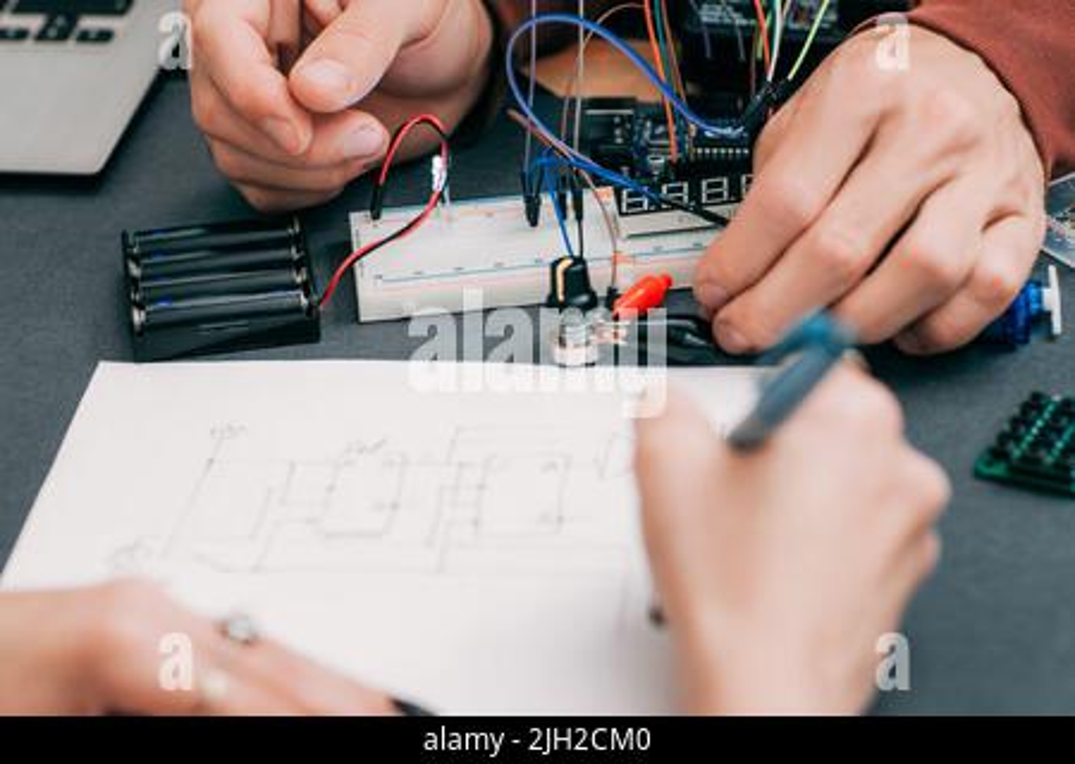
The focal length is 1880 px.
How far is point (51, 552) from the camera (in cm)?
61.0
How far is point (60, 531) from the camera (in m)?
0.62
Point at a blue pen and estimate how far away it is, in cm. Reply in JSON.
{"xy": [794, 378], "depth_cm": 51.5}
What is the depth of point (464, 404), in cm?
65.2
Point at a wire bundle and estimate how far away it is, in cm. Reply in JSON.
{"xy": [381, 194], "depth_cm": 73.1}
